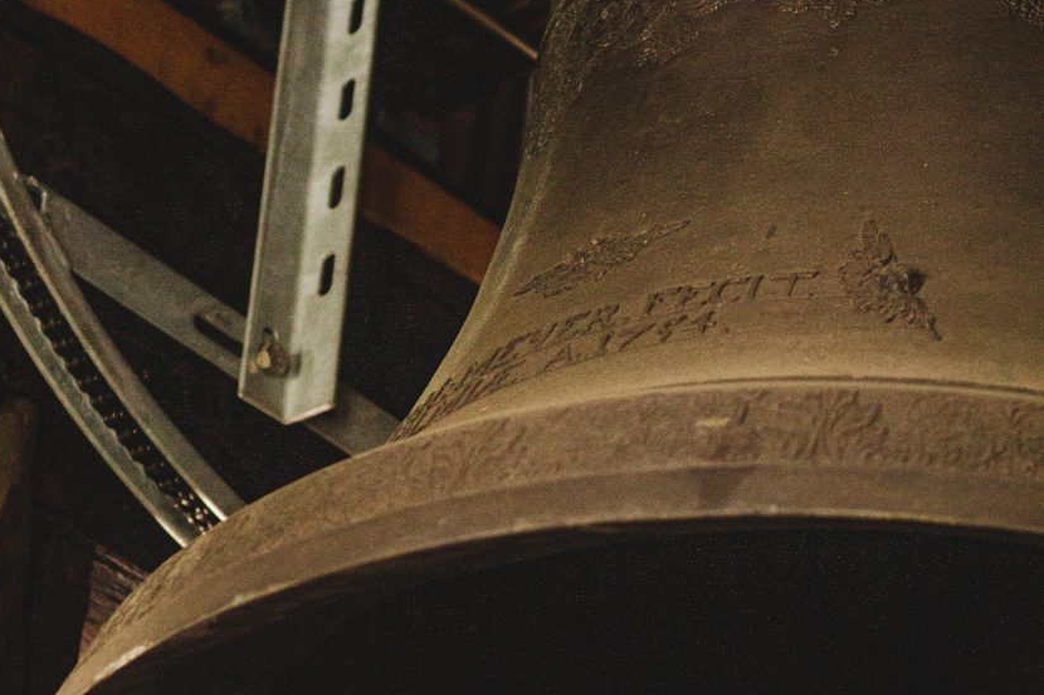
**Question:** Could you check which is nearer to the camera, the floral ornament relief @ (596, 260) or the metal mounting plate @ (185, 312)?
**Answer:** floral ornament relief

